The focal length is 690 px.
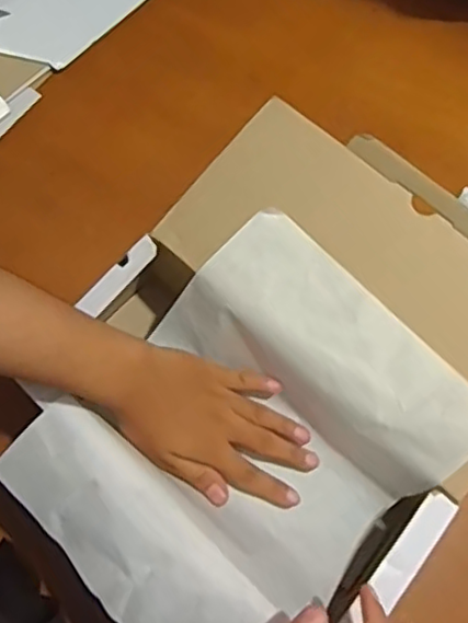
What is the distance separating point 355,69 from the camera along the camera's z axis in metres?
0.694

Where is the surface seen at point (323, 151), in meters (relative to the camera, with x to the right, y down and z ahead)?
(0.067, -0.120, 0.509)

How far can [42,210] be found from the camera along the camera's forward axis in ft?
2.047

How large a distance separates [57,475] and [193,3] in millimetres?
491

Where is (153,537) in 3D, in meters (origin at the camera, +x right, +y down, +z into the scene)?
(-0.051, 0.140, 0.451)

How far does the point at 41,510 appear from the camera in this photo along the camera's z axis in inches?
17.97

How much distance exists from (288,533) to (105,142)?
0.376 m

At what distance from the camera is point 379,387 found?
48.6 cm

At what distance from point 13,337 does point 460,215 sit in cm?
31.9

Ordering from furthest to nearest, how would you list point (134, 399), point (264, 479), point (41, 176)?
point (41, 176), point (264, 479), point (134, 399)

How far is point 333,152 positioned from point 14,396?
34.1 cm

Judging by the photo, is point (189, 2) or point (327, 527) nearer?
point (327, 527)

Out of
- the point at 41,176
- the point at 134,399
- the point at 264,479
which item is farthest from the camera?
the point at 41,176

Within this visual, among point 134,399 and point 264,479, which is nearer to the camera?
point 134,399

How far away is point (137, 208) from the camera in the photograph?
63.6cm

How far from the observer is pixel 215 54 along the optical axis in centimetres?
67.0

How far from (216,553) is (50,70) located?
0.469m

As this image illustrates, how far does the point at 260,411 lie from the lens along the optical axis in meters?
0.530

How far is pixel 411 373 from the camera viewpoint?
1.578 feet

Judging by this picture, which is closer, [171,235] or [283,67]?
[171,235]

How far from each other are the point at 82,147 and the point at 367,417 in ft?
1.173

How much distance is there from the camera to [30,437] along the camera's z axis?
461 millimetres

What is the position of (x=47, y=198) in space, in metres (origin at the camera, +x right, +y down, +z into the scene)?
(-0.175, -0.106, 0.626)
